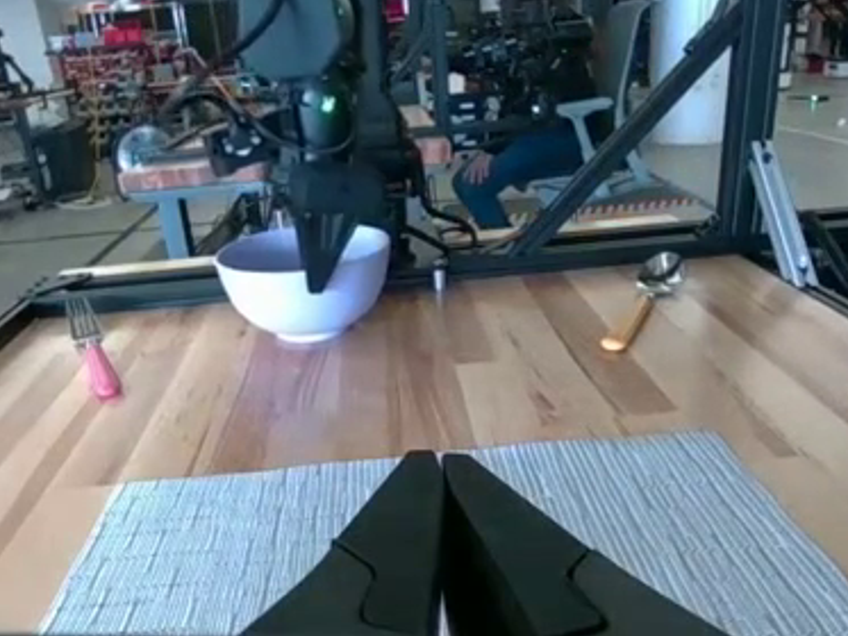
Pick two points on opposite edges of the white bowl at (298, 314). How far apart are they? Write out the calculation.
Real span ≈ 12.3 cm
Opposite edges: (224, 287), (383, 283)
Apparent span = √((383 − 224)² + (287 − 283)²) = 159 px
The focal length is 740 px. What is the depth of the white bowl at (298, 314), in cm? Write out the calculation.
Distance from the camera = focal length × real span / apparent span = 740 × 12.3 / 159 = 57.2 cm
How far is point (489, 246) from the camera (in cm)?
68.9
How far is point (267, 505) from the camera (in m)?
0.389
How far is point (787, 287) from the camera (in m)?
0.577
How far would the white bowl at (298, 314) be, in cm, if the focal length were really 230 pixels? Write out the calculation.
Distance from the camera = focal length × real span / apparent span = 230 × 12.3 / 159 = 17.8 cm
